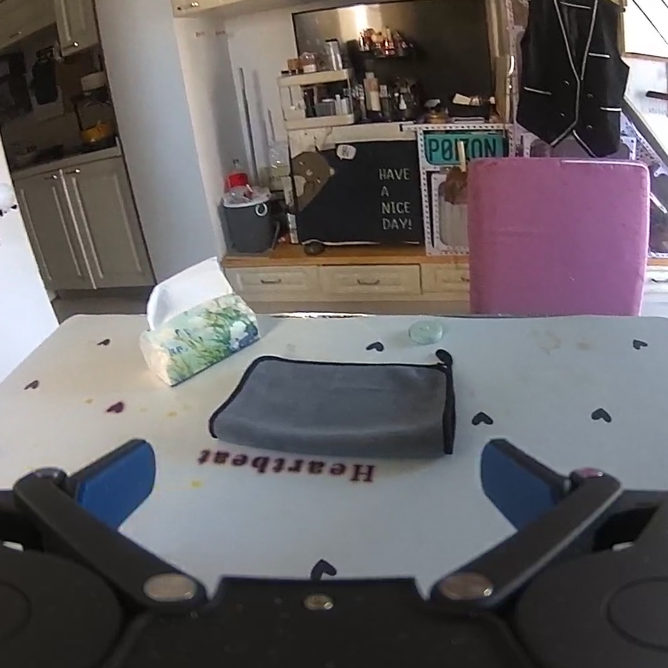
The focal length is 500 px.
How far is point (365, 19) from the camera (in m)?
2.13
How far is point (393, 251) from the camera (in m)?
2.33
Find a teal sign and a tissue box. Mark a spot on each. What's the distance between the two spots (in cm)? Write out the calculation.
Teal sign: pixel (440, 144), depth: about 198.6 cm
Tissue box: pixel (211, 330), depth: about 76.5 cm
Offset across the image: about 99.6 cm
Depth offset = 198.6 - 76.5 = 122.1 cm
Total distance = sqrt(offset across the image^2 + depth offset^2) = sqrt(99.6^2 + 122.1^2) = 157.6 cm
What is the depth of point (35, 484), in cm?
7.8
